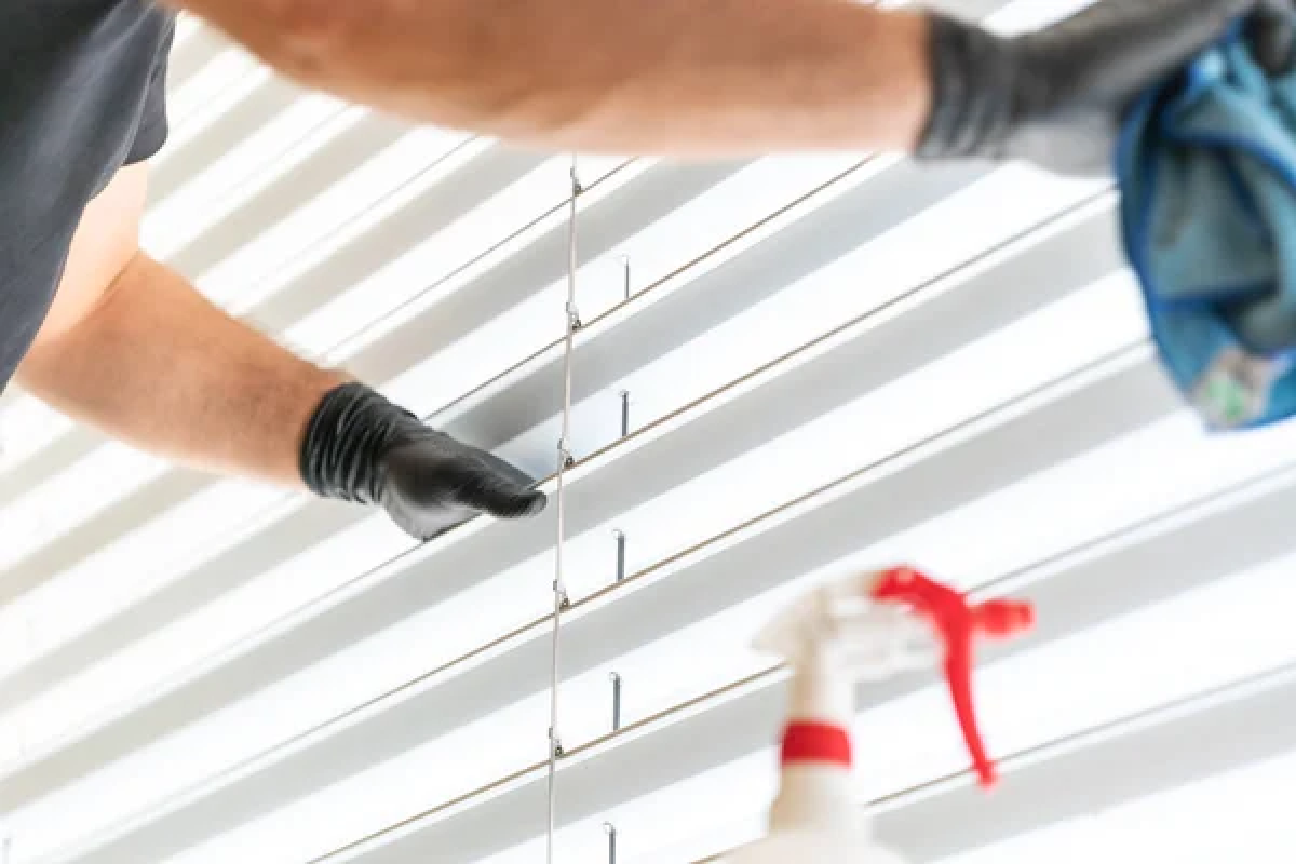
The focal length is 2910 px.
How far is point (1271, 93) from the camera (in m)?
1.36
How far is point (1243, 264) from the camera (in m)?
1.32
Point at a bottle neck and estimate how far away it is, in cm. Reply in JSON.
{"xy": [817, 759], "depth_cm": 135.0}
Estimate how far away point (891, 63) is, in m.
1.36
